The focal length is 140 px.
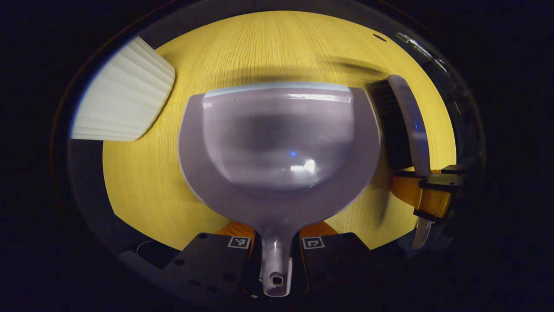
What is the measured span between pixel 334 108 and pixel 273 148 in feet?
0.242

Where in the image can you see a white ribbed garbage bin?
(123,97)

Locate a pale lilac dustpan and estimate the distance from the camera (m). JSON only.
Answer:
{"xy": [277, 147], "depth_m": 0.125}

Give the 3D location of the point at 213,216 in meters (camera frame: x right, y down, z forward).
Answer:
(-0.070, 0.074, 0.129)

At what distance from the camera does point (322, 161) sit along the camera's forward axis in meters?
0.125

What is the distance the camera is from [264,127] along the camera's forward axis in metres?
0.124

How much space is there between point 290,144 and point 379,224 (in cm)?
17.5

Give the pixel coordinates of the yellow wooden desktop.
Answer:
(142, 182)

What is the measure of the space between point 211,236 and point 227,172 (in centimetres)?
7.4

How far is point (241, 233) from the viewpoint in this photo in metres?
0.087

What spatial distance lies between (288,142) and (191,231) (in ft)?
0.569

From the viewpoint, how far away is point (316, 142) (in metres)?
0.123

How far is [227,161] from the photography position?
0.130 meters

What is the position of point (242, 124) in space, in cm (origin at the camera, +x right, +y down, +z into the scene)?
(-3.3, -3.5, 12.5)

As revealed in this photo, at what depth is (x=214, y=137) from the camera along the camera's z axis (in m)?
0.129

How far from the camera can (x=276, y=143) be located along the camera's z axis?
0.125 meters

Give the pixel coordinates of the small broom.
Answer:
[409,121]

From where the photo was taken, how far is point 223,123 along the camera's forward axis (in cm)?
12.6
